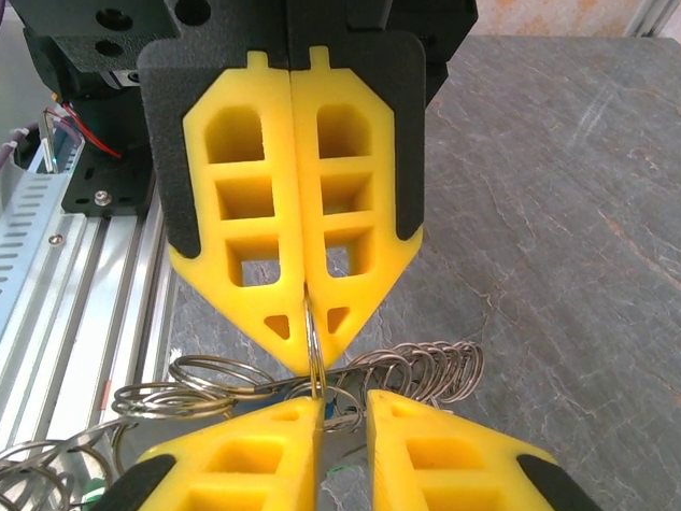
> Tell me the distance between the aluminium rail located at [61, 288] and point [155, 130]. (in mm) A rough figure will do.
The aluminium rail located at [61, 288] and point [155, 130] are 301 mm apart.
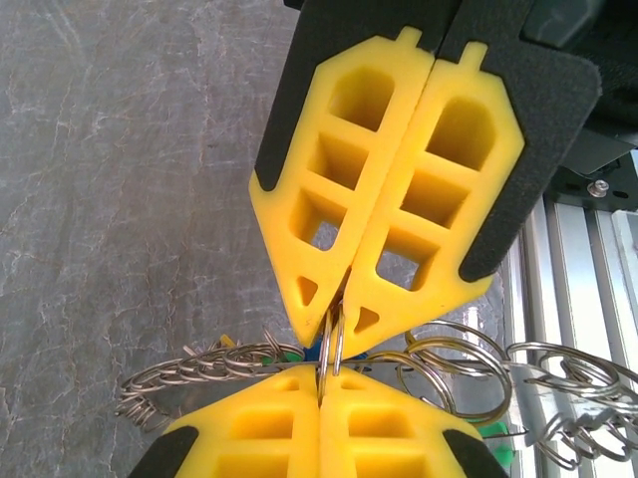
> Tell me the distance between point [510, 144] and point [139, 366]. (in mm) A rough figure will do.
Point [510, 144] and point [139, 366] are 229 mm apart.
